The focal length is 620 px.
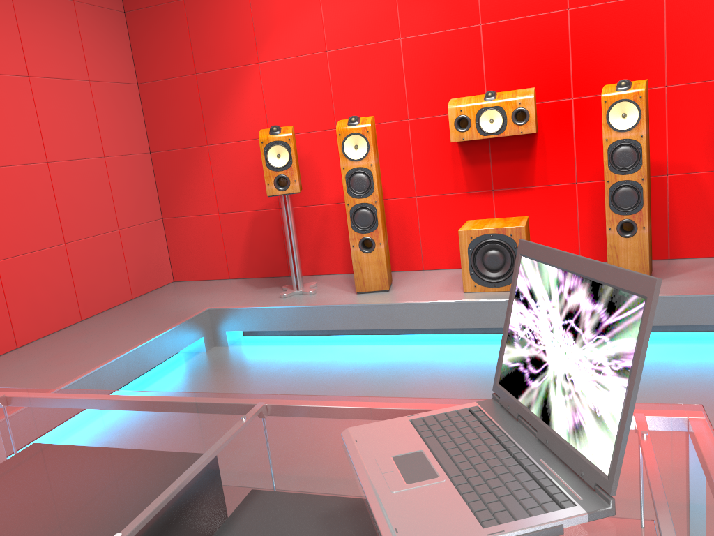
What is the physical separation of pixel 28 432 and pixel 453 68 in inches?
130

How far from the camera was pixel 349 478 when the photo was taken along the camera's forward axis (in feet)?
2.93

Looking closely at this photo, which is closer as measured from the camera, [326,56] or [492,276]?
[492,276]

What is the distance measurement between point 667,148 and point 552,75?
780mm

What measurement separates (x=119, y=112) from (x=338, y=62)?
1598 mm

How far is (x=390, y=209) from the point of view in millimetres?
4159

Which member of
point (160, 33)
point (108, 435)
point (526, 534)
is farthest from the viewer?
point (160, 33)

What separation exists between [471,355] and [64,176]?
2695 mm

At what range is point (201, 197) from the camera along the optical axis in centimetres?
460

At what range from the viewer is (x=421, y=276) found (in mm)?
4017

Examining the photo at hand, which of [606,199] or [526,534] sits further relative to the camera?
[606,199]

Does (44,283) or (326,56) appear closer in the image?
(44,283)

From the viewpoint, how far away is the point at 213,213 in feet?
15.1

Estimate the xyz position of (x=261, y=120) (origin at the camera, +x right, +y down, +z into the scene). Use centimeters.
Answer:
(-67, -103, 431)

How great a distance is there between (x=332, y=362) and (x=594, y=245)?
1776 millimetres

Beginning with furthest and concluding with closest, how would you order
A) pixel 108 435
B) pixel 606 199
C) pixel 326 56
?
pixel 326 56, pixel 606 199, pixel 108 435

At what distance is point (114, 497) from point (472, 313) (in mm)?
2604

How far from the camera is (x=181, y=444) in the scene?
3.49 ft

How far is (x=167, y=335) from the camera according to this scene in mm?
3463

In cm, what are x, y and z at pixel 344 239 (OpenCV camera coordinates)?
(-9, -20, 431)

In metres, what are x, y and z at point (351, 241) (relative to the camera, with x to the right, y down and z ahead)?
(-0.03, -0.16, 3.69)

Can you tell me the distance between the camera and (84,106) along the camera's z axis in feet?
13.2

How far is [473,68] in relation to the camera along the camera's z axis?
3791 mm
